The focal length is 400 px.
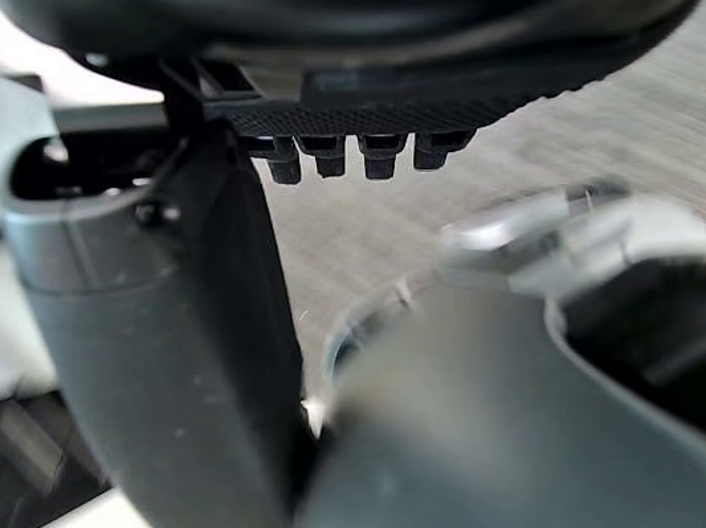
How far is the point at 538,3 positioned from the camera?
0.142 ft

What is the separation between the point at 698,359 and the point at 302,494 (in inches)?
3.36

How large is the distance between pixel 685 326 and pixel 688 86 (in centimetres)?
73.5

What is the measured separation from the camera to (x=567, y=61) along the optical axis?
50 mm

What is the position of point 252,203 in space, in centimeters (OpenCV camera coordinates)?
(-1.6, -1.0, 6.3)

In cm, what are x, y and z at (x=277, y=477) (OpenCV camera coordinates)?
(-1.3, 3.6, 7.0)

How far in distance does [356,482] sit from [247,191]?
0.058m

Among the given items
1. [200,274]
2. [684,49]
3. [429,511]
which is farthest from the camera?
[684,49]

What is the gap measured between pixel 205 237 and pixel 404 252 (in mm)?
648

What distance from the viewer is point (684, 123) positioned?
60.4 cm

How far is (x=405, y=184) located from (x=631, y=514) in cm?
65.2

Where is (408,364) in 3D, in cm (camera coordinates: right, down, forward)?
(1.2, 2.2, 8.7)

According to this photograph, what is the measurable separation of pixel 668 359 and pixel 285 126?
91mm

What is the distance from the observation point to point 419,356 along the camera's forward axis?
87mm

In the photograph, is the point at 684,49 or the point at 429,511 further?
the point at 684,49

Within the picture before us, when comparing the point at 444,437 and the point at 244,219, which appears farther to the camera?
the point at 444,437

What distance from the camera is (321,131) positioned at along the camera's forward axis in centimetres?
7.8

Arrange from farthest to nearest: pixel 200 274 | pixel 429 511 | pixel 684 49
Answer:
pixel 684 49
pixel 429 511
pixel 200 274

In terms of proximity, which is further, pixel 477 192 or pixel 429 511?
pixel 477 192

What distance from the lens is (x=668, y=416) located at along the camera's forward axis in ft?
0.296

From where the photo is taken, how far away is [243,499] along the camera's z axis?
0.068 m

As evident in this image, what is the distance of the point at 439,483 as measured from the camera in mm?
76

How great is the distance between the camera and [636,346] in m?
0.086
